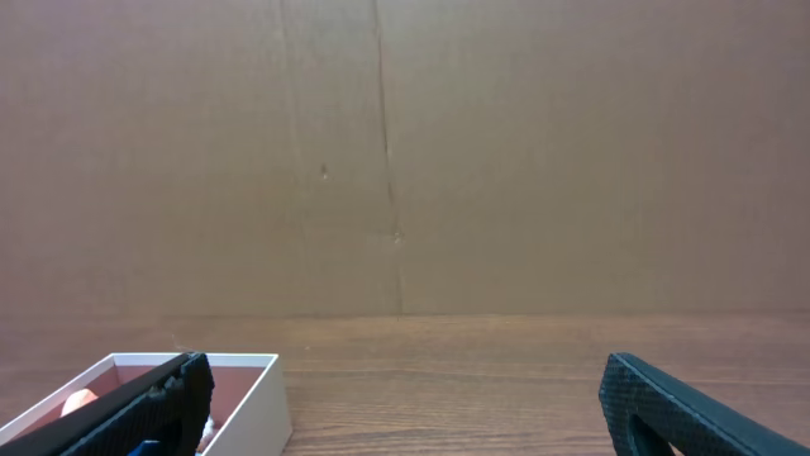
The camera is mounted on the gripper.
How much up-down offset separates the box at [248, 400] from the TCP's approach line in the tool frame? Answer in a sentence. Answer: In the tool frame, the up-or-down offset from the tool line to the box is 20.4 cm down.
what sideways move puts the gripper in line with the box? Answer in a sentence. Answer: The side-to-side move that centers the gripper on the box is 12.9 cm left.
Checking: how far is the box from my camera right now? Answer in a sentence. Answer: The box has a depth from the camera of 34.2 cm.
